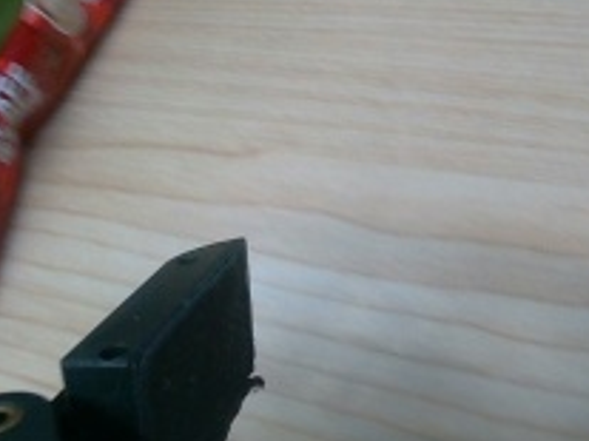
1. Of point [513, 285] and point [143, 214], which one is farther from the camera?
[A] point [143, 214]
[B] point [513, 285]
[A] point [143, 214]
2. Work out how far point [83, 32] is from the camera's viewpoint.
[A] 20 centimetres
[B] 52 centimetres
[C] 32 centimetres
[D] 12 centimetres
[A] 20 centimetres
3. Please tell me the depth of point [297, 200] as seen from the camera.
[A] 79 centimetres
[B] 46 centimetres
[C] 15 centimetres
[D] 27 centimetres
[C] 15 centimetres
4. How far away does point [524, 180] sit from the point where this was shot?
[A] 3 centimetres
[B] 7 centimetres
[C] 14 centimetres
[C] 14 centimetres
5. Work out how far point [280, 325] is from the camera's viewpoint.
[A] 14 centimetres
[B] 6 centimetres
[A] 14 centimetres
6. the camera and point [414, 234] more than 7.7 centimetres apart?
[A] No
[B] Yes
[B] Yes
